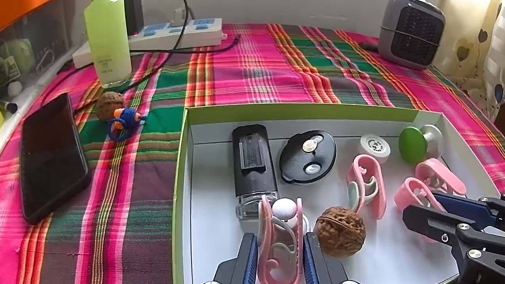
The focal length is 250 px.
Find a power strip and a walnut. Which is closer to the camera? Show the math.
Power strip: at (204, 31), depth ≈ 29.4 cm
Walnut: at (340, 229), depth ≈ 12.6 cm
Compare the depths: 12.6 < 29.4
Closer to the camera: walnut
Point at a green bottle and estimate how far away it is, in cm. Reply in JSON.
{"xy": [105, 20], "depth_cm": 17.0}
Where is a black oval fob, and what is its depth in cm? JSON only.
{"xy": [309, 154], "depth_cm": 16.5}
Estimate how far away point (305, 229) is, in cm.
14.2
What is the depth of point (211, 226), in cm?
14.2
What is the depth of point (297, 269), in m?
0.110
